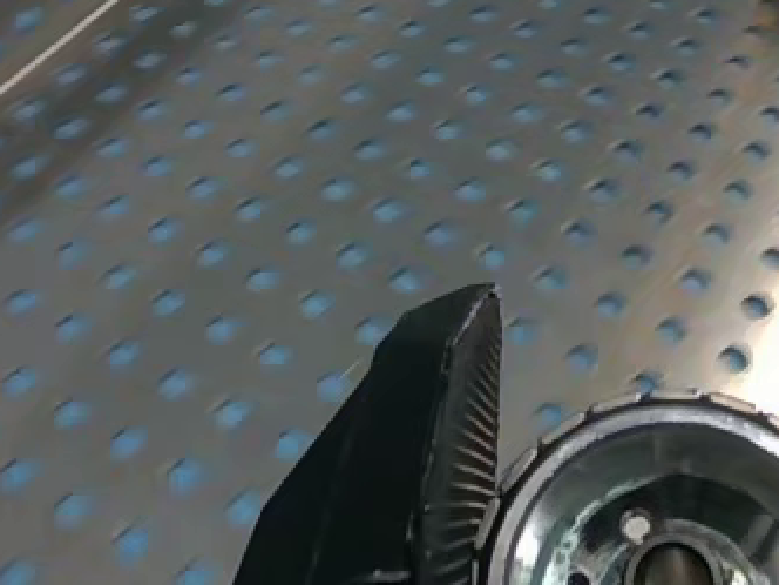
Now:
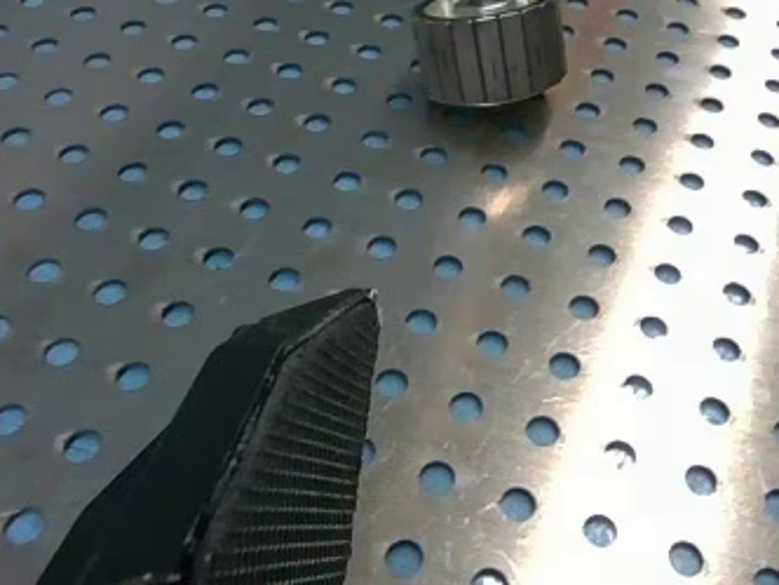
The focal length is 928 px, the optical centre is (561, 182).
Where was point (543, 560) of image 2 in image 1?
out of view
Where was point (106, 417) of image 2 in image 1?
[591, 218]
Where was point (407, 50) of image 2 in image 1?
out of view
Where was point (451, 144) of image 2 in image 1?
out of view
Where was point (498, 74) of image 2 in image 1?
out of view
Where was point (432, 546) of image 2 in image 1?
out of view
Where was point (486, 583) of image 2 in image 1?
out of view
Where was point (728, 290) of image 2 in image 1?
out of view
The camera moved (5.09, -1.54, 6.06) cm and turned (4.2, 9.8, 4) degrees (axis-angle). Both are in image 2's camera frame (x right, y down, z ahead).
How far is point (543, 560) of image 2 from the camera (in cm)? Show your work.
Match in image 1: out of view, so can't triangulate
Depth by eye ~ 15.4 cm
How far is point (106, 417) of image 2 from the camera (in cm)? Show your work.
Match in image 1: (591, 218)
Lens distortion: small
Without the rotation = (591, 218) rotated by (-4.2, -9.8, -4) degrees = (436, 291)
Parallax in x = 436 - 106 = 330 px
Pixels from centre = 436 - 561 = -125 px
Depth = (focal length * move right - pixels from centre * move ahead) / parallax = (928 * 5.09 - (-125) * 6.06) / 330 = (4723.52 - (-757.5)) / 330 = 5481.02 / 330 = 16.6 cm
